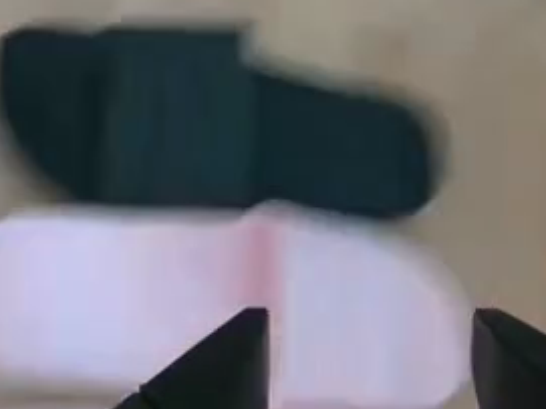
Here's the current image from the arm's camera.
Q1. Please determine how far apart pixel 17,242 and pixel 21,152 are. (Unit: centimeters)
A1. Close to 4.5 cm.

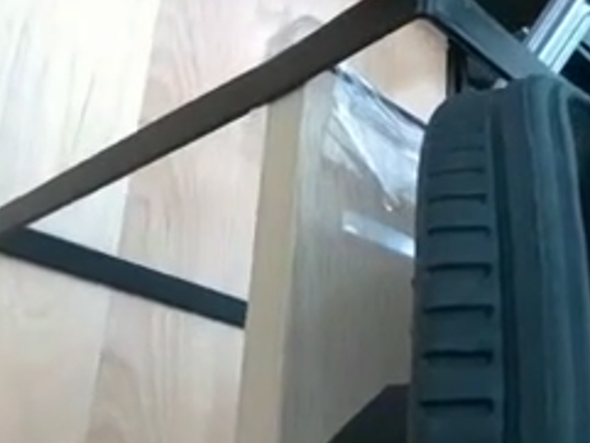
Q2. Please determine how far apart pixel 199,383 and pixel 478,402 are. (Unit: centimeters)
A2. Close to 24.0 cm.

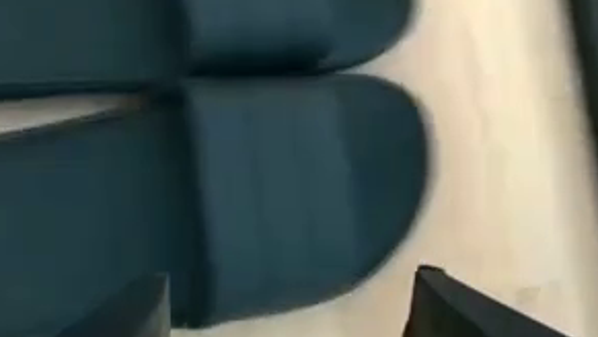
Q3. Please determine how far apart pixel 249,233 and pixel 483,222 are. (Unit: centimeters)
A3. Close to 14.5 cm.

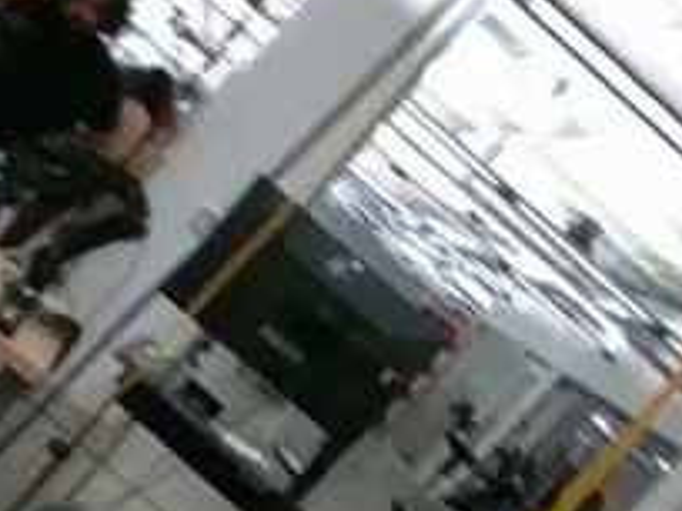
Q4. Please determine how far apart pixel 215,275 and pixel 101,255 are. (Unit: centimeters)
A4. Close to 53.8 cm.

